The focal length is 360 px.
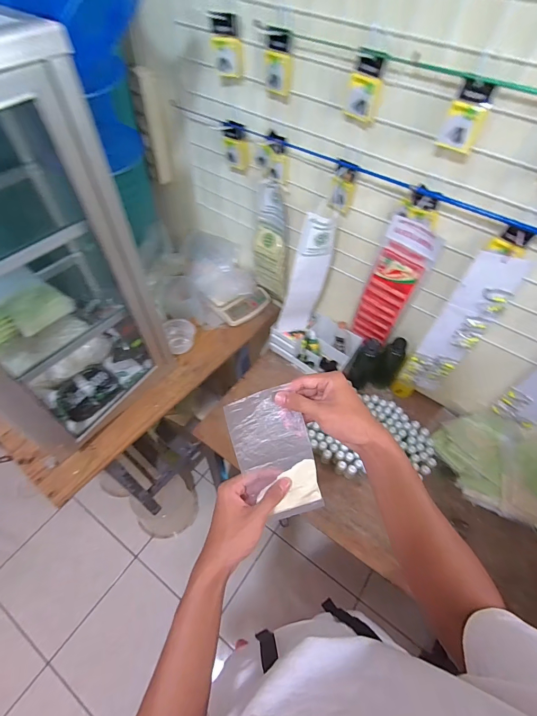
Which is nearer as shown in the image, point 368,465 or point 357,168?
point 368,465

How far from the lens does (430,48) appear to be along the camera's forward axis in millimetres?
521

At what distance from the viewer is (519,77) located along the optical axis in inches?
19.95

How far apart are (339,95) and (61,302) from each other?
2.154ft

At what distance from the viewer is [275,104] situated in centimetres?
73.7

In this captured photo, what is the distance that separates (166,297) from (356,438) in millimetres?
772

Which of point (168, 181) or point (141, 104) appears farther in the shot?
point (168, 181)

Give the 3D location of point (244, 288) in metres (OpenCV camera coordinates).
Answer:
(-0.073, -0.209, 1.079)

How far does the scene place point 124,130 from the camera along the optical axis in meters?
0.76

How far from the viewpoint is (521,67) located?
49.8 cm

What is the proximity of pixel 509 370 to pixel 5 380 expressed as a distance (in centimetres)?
100.7

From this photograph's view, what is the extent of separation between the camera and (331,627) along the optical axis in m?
0.58

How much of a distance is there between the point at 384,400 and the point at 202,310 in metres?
0.57

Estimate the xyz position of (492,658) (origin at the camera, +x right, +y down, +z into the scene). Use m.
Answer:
(0.215, 0.287, 0.341)

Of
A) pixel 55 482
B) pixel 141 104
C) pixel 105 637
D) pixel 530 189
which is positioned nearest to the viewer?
pixel 530 189

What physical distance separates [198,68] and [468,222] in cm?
64.9

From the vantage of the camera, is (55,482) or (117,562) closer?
(55,482)

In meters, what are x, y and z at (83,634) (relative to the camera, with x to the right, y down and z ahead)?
(-0.667, 0.998, 1.285)

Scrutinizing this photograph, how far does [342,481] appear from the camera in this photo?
0.87 metres

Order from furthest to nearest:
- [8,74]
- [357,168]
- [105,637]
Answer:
[105,637] > [357,168] > [8,74]

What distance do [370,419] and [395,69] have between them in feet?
1.82

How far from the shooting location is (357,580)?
137.1 centimetres

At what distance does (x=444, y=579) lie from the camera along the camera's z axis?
407mm
